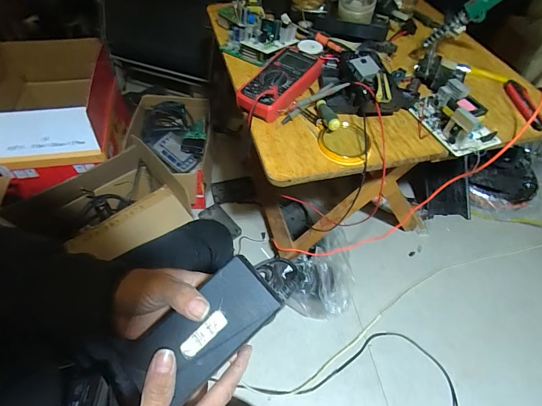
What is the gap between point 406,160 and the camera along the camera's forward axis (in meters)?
0.564

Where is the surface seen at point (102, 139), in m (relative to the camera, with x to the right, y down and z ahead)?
(-0.463, -0.173, 0.879)

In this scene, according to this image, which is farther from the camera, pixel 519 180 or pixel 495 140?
pixel 519 180

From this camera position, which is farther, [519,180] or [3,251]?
[519,180]

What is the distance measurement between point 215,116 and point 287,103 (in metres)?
0.694

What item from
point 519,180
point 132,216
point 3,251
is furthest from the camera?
point 519,180

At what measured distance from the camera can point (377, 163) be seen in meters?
0.548

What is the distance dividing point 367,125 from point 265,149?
0.209m

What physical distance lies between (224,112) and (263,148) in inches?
27.72

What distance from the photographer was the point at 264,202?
112.5 centimetres

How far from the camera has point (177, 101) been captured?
1.165m

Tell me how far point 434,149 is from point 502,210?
778 millimetres

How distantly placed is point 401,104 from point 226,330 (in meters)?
0.507

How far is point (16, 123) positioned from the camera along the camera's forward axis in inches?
33.16

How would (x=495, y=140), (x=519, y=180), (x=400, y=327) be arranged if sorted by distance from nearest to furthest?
(x=495, y=140) → (x=400, y=327) → (x=519, y=180)

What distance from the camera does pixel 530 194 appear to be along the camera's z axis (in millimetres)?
1138

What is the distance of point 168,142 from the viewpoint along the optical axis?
40.60 inches

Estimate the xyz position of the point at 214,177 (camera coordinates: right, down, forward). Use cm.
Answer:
(-21.1, -9.5, 119.2)

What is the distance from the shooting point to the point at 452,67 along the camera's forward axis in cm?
72.1

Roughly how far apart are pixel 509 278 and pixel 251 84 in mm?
1008

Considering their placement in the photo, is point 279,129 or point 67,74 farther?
point 67,74

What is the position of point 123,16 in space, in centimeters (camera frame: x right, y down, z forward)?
(-52.3, -66.3, 113.7)

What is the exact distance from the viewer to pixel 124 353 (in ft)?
1.468
